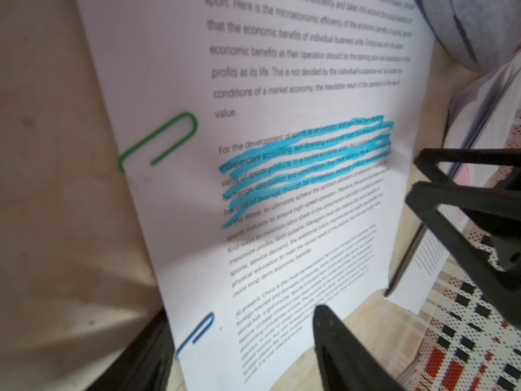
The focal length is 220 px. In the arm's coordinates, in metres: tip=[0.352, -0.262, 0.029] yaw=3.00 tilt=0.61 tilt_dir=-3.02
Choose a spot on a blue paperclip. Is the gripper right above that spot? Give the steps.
Blue paperclip: pixel (210, 315)
Where the gripper would land: (222, 291)
Gap right in the picture ≈ -0.007 m
Gap up in the picture ≈ -0.011 m
Picture right, in the arm's axes = (cos(yaw), sin(yaw)) = (cos(3.00), sin(3.00)) = (-0.990, 0.141)
Picture up, in the arm's axes = (-sin(yaw), cos(yaw)) = (-0.141, -0.990)
Move = gap right × picture right + gap up × picture up = -0.007 × (-0.990, 0.141) + (-0.011) × (-0.141, -0.990) = (0.008, 0.010) m
Target = tip + move = (0.352, -0.262) + (0.008, 0.010) = (0.360, -0.252) m
Distance to move = √(0.008² + 0.010²) = 0.013 m
Lined up (within 0.02 m)? 0.013 < 0.02, so yes
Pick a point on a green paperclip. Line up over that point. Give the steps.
Green paperclip: pixel (169, 124)
Where the gripper would land: (222, 291)
Gap right in the picture ≈ -0.020 m
Gap up in the picture ≈ 0.075 m
Picture right, in the arm's axes = (cos(yaw), sin(yaw)) = (cos(3.00), sin(3.00)) = (-0.990, 0.141)
Picture up, in the arm's axes = (-sin(yaw), cos(yaw)) = (-0.141, -0.990)
Move = gap right × picture right + gap up × picture up = -0.020 × (-0.990, 0.141) + 0.075 × (-0.141, -0.990) = (0.009, -0.077) m
Target = tip + move = (0.352, -0.262) + (0.009, -0.077) = (0.361, -0.339) m
Distance to move = √(0.009² + (-0.077)²) = 0.078 m
Lined up before moving (within 0.02 m)? 0.078 ≥ 0.02, so no
